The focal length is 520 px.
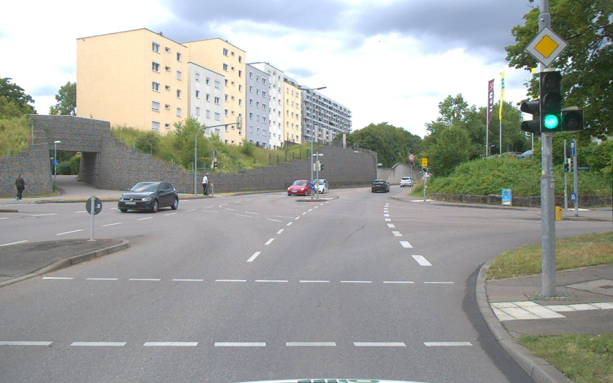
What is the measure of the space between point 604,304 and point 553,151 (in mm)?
35742

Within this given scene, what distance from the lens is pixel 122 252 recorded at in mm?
11598

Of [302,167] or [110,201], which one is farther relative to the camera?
[302,167]

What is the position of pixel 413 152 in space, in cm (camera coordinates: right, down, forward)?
(953, -322, 4813)

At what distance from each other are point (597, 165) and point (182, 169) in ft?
111

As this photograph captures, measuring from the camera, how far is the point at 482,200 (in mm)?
38297

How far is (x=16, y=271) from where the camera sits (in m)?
8.75

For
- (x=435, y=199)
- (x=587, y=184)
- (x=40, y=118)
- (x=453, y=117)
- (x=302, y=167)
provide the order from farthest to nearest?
(x=302, y=167), (x=453, y=117), (x=40, y=118), (x=435, y=199), (x=587, y=184)

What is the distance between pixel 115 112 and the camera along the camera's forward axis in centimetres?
7196

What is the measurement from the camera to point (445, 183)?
4303 cm

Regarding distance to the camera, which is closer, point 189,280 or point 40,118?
point 189,280

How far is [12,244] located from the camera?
12.4 m

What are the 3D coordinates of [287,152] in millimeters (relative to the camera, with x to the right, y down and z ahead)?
(-3448, -4892, 74388)

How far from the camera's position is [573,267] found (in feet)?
30.7

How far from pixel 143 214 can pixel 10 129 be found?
26498mm

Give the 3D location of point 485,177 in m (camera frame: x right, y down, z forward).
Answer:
(13.23, -0.79, 39.19)

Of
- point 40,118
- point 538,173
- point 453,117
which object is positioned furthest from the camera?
point 453,117

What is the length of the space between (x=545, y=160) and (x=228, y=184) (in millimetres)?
29193

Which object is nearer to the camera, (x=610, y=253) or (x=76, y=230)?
(x=610, y=253)

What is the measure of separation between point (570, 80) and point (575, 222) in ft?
30.0

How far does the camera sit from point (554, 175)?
121ft

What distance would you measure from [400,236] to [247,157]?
4807 cm

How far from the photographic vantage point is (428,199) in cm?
4305
